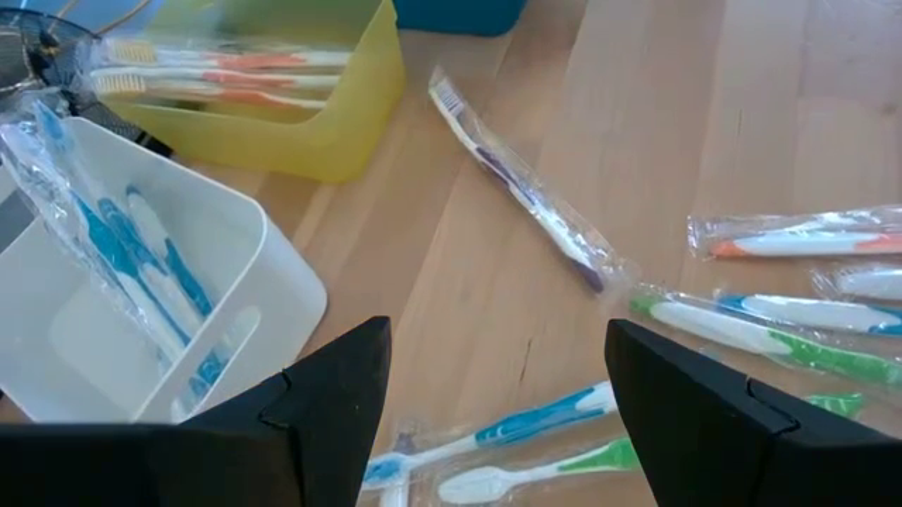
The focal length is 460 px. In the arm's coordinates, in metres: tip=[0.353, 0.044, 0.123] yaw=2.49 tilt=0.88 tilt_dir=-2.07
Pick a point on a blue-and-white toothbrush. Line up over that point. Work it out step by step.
Blue-and-white toothbrush: at (587, 403)
Spot straight below the gripper: (523, 423)
Offset right in the picture: about 0.030 m
Offset up in the picture: about 0.007 m
Picture right, in the arm's axes = (cos(yaw), sin(yaw)) = (cos(2.49), sin(2.49)) = (-0.795, 0.606)
Picture up, in the arm's axes = (-sin(yaw), cos(yaw)) = (-0.606, -0.795)
Move = offset right * picture right + offset up * picture up = 0.030 * (-0.795, 0.606) + 0.007 * (-0.606, -0.795) = (-0.028, 0.013) m
Target = tip + move = (0.353, 0.044) + (-0.028, 0.013) = (0.325, 0.057) m
Distance to move = sqrt((-0.028)^2 + 0.013^2) = 0.031 m
Lined up to begin with (within 0.02 m)? 0.031 >= 0.02, so no
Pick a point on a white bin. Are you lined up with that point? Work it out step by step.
White bin: at (79, 368)
Spot straight below the gripper: (523, 423)
Offset right in the picture: about -0.276 m
Offset up in the picture: about 0.042 m
Picture right, in the arm's axes = (cos(yaw), sin(yaw)) = (cos(2.49), sin(2.49)) = (-0.795, 0.606)
Picture up, in the arm's axes = (-sin(yaw), cos(yaw)) = (-0.606, -0.795)
Move = offset right * picture right + offset up * picture up = -0.276 * (-0.795, 0.606) + 0.042 * (-0.606, -0.795) = (0.194, -0.201) m
Target = tip + move = (0.353, 0.044) + (0.194, -0.201) = (0.547, -0.157) m
Distance to move = sqrt(0.194^2 + (-0.201)^2) = 0.279 m
Lined up (within 0.02 m)? 0.279 >= 0.02, so no
